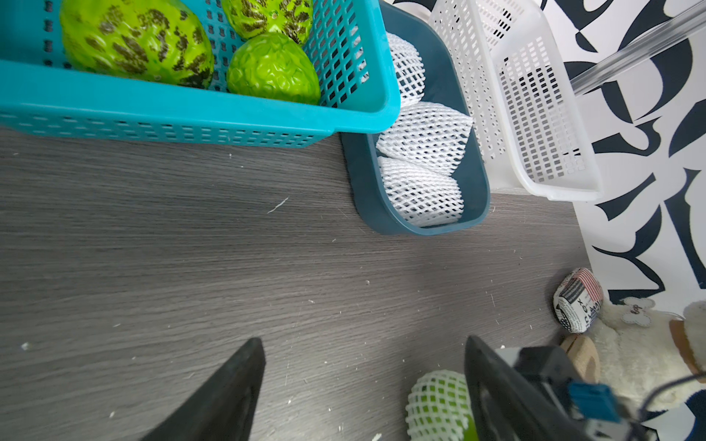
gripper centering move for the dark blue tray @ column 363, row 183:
4 mm right, 5 mm up
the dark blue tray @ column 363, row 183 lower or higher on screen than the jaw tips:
higher
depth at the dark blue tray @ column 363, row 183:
234 mm
